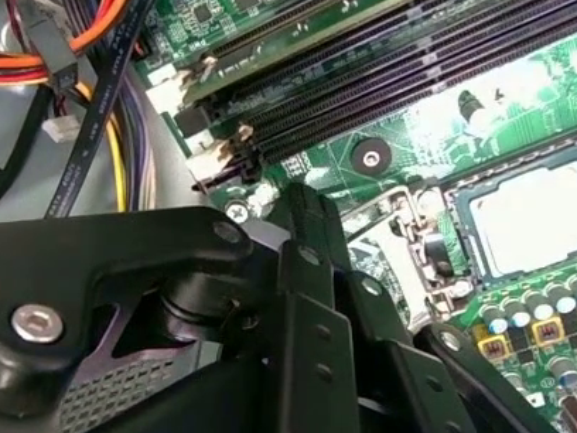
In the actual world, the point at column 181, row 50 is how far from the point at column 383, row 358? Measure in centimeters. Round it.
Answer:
10 cm.
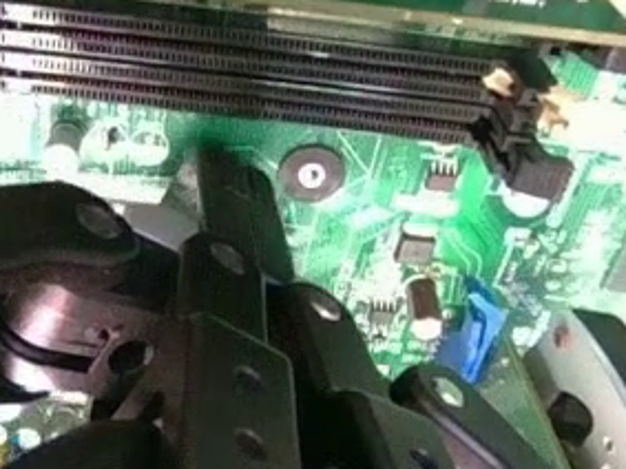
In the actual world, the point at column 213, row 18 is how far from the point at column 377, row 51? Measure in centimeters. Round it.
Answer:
3 cm.
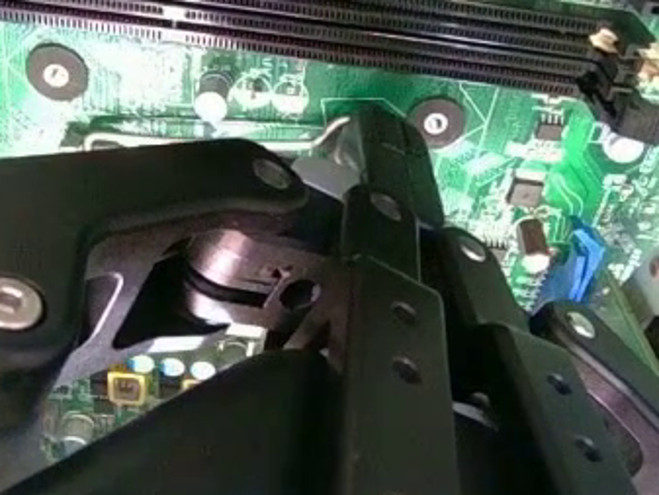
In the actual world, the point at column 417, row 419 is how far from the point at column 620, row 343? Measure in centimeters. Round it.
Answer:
6 cm.
